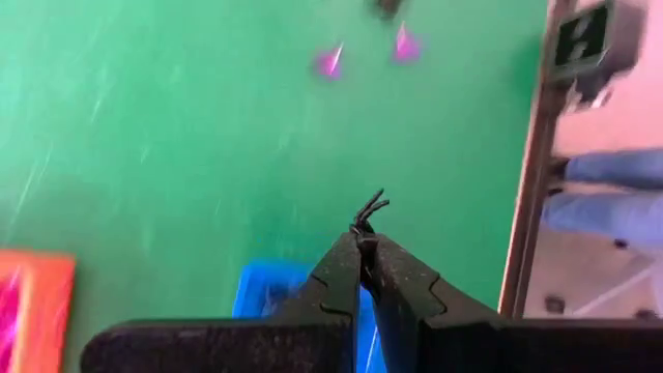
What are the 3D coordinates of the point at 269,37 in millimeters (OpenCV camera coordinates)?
(-44, -103, 226)

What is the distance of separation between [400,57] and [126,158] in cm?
19.8

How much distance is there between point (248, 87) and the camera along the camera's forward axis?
0.23 meters

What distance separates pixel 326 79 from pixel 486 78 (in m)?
0.12

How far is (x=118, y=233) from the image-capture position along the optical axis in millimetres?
219

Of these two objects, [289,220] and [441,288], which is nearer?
[441,288]

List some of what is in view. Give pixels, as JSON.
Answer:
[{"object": "small black spider", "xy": [369, 210]}]

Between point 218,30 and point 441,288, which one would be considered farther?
point 218,30

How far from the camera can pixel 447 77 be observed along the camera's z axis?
0.807 ft

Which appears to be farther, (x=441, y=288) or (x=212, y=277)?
(x=212, y=277)

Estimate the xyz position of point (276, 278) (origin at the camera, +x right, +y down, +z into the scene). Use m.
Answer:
(-0.031, 0.047, 0.178)

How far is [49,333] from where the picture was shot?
18.9cm

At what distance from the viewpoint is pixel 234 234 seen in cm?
23.0

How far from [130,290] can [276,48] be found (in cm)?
19.0

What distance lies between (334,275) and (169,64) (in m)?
0.20

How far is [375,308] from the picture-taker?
9.1 cm

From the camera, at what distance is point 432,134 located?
247mm

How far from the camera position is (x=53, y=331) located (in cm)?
19.5
